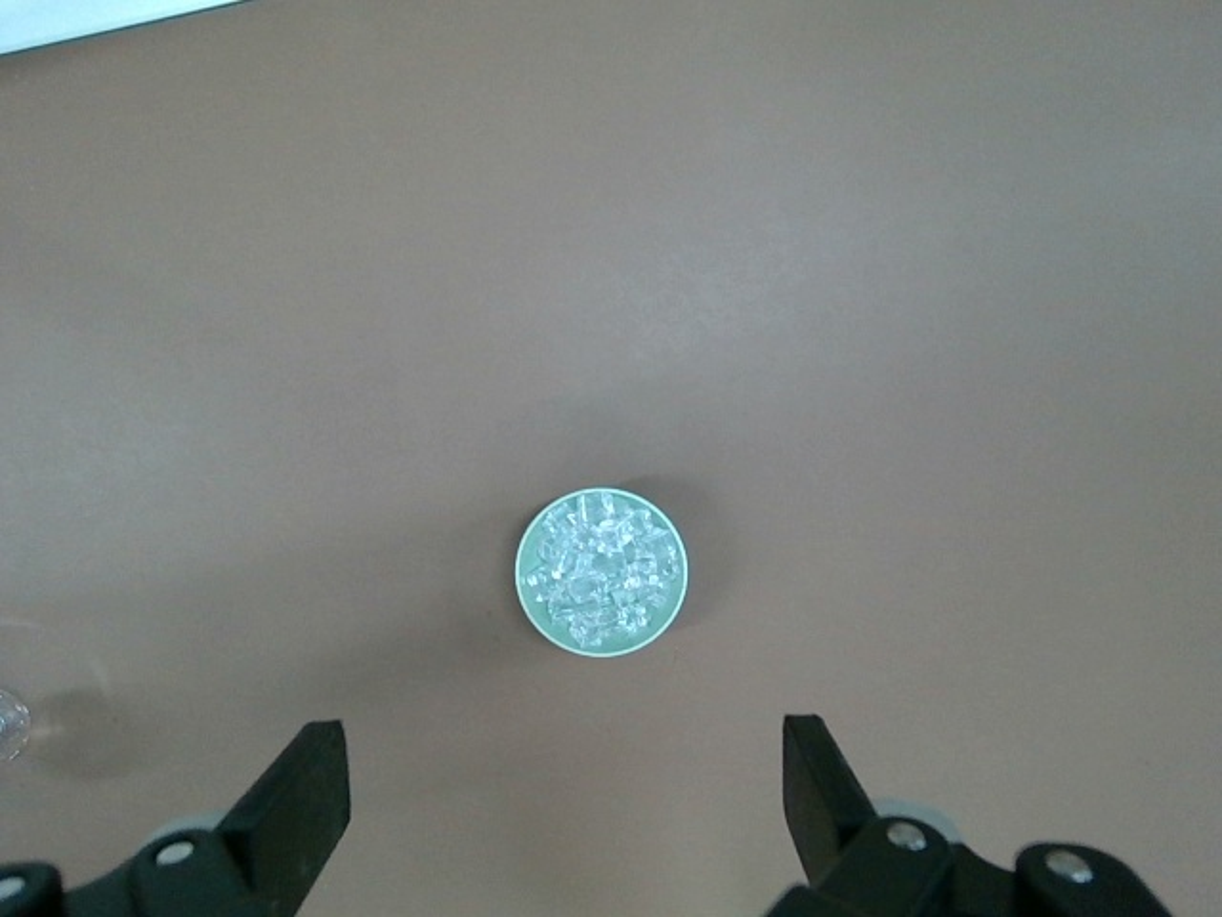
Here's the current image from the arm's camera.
The physical width of the pale green dish comes out to 14 cm.
The real-world width of the ice is close to 12 cm.
Measured point to point, the ice near (604,570) and the pale green dish near (533,610) are 6 cm apart.
